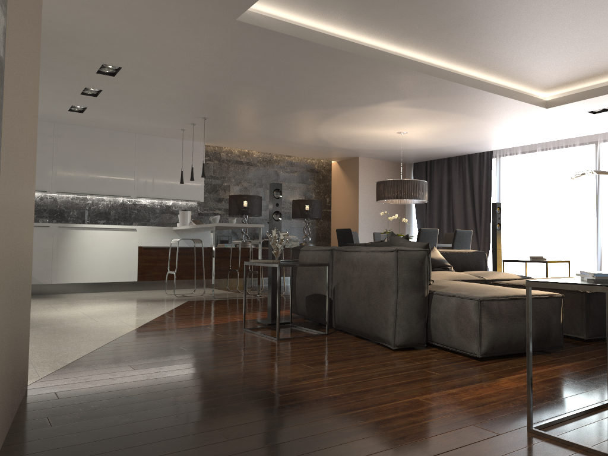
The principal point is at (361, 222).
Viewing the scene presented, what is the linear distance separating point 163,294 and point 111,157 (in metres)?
2.40

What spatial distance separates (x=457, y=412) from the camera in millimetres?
2173

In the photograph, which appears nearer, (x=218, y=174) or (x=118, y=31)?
(x=118, y=31)

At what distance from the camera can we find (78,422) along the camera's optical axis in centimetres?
201

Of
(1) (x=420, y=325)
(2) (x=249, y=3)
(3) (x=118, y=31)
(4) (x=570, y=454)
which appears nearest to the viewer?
(4) (x=570, y=454)

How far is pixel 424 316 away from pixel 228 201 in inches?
260

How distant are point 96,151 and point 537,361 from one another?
24.1 ft

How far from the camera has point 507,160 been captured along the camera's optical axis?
984 centimetres

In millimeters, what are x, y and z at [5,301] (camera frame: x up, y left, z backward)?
(-264, 1187, -1742)

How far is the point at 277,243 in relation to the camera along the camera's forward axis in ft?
14.1

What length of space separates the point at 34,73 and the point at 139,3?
6.05ft

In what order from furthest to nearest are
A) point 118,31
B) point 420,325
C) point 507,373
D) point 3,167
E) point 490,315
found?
point 118,31 → point 420,325 → point 490,315 → point 507,373 → point 3,167

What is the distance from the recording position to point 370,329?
3.70 meters

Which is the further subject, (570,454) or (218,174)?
(218,174)

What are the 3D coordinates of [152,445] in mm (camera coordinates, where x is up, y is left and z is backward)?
(-759, 712, -1780)

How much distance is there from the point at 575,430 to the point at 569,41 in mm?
4143

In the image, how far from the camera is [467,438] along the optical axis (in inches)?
73.7

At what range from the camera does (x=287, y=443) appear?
181cm

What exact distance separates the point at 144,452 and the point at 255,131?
6882 mm

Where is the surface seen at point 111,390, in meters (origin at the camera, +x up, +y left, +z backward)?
(-0.79, 1.18, -2.46)

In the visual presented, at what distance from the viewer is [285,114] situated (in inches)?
281

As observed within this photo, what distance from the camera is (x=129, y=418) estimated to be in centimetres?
206

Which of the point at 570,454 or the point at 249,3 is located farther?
the point at 249,3
